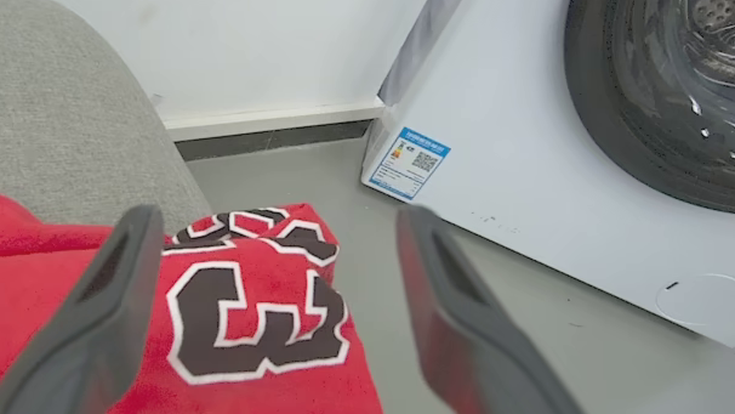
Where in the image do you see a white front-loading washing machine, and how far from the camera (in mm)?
[519, 124], 789 mm

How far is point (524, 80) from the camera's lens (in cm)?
73.1

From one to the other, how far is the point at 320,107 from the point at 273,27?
0.571 feet

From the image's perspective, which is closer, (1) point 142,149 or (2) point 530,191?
(1) point 142,149

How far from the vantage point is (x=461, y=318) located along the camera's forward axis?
0.267ft

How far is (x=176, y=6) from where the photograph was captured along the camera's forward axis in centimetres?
57.4

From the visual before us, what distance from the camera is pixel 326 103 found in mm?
822

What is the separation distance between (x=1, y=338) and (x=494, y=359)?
143mm

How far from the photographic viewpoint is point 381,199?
0.921m

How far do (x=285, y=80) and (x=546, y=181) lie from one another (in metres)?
0.379

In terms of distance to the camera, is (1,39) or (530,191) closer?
(1,39)

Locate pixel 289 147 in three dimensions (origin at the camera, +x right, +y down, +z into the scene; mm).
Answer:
(-119, -92, 891)

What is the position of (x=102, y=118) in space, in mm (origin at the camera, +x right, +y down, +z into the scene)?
(-139, -47, 294)

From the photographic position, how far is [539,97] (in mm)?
745

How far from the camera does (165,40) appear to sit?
59.7 cm

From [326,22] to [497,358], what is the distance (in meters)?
0.676

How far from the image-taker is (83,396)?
0.068 m
